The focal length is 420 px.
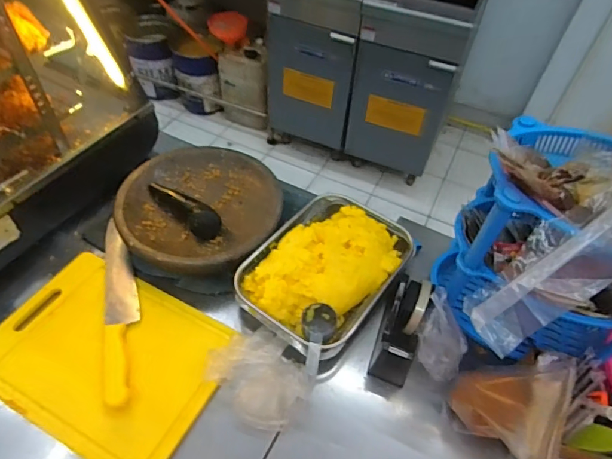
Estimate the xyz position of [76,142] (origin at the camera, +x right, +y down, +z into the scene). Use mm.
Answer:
(-416, -158, 779)

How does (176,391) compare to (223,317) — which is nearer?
(176,391)

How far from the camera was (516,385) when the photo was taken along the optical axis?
555mm

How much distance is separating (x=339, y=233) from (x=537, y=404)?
390 millimetres

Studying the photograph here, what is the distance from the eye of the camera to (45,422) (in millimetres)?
587

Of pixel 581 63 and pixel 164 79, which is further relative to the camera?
pixel 164 79

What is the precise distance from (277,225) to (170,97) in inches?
80.37

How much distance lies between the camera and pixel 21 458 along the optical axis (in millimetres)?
1344

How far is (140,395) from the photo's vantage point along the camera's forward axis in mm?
610

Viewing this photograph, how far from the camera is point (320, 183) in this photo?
2271 mm

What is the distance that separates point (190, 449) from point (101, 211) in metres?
0.489

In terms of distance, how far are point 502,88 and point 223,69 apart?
4.972 ft

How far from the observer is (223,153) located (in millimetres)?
877

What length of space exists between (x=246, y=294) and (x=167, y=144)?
1.673 ft

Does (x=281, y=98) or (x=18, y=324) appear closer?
(x=18, y=324)

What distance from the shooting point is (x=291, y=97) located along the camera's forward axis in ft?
6.711

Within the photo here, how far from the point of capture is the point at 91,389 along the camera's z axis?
1.971 feet

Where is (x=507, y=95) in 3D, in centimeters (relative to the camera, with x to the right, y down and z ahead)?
(110.5, -73.4, 230.6)

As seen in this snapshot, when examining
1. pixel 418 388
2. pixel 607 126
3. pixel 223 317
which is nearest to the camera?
pixel 418 388

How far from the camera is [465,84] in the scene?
232.7cm

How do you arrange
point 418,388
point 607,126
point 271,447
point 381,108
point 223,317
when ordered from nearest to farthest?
point 271,447 < point 418,388 < point 223,317 < point 381,108 < point 607,126

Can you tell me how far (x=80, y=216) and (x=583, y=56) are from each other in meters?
2.285

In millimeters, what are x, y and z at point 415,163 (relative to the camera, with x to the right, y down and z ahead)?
(511, -307, 1961)
